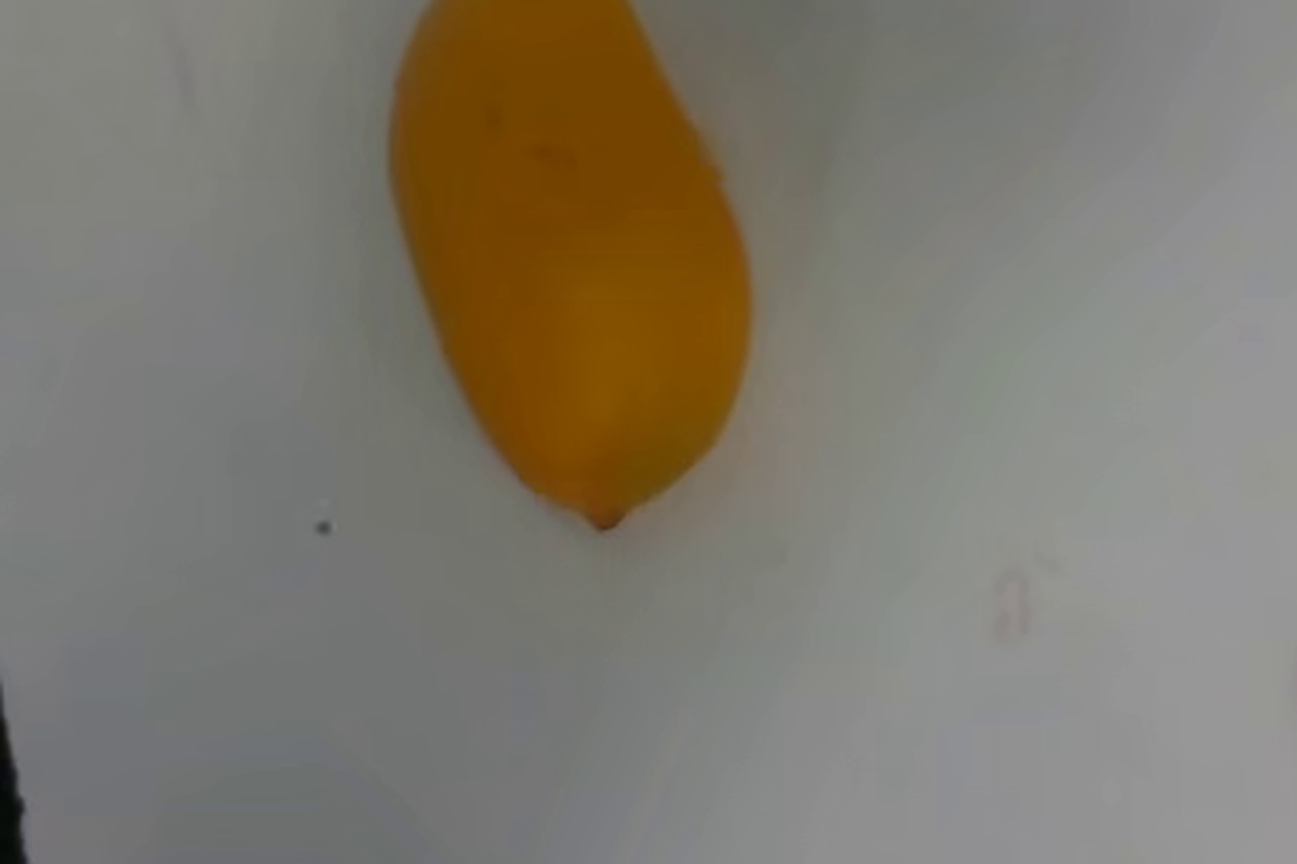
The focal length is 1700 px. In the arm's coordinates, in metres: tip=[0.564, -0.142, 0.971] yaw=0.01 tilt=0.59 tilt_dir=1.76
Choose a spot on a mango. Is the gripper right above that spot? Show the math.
Mango: pixel (564, 211)
Spot straight below the gripper: (851, 688)
Gap right in the image ≈ -0.050 m
Gap up in the image ≈ 0.090 m
Image right, in the arm's axes = (cos(yaw), sin(yaw)) = (cos(0.01), sin(0.01)) = (1.000, 0.010)
Image up, in the arm's axes = (-sin(yaw), cos(yaw)) = (-0.010, 1.000)
Move = gap right × image right + gap up × image up = -0.050 × (1.000, 0.010) + 0.090 × (-0.010, 1.000) = (-0.051, 0.089) m
Goal = tip + move = (0.564, -0.142) + (-0.051, 0.089) = (0.513, -0.053) m
Length of the move = √((-0.051)² + 0.089²) = 0.103 m
Lined up (within 0.02 m)? 0.103 ≥ 0.02, so no
